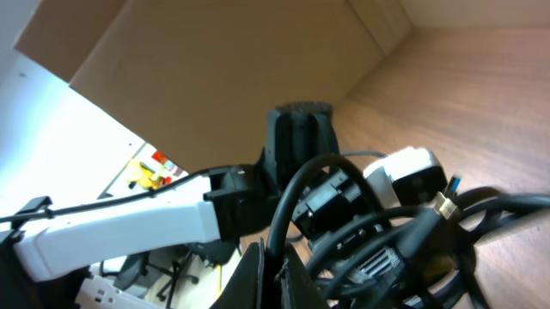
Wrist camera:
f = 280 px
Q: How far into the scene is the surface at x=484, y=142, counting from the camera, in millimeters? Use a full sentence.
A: The surface at x=484, y=142 has a depth from the camera of 450 mm.
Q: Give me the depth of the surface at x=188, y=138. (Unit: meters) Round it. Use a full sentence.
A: From the viewpoint of this photo, the surface at x=188, y=138 is 0.84 m away.
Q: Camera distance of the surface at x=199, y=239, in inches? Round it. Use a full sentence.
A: Looking through the camera, the surface at x=199, y=239 is about 11 in away.
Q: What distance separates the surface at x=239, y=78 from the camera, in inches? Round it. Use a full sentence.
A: The camera sees the surface at x=239, y=78 at a depth of 31 in.
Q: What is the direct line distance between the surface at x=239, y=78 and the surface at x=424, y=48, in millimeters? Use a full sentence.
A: The estimated distance from the surface at x=424, y=48 to the surface at x=239, y=78 is 493 mm.
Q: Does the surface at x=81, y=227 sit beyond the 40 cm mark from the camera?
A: No
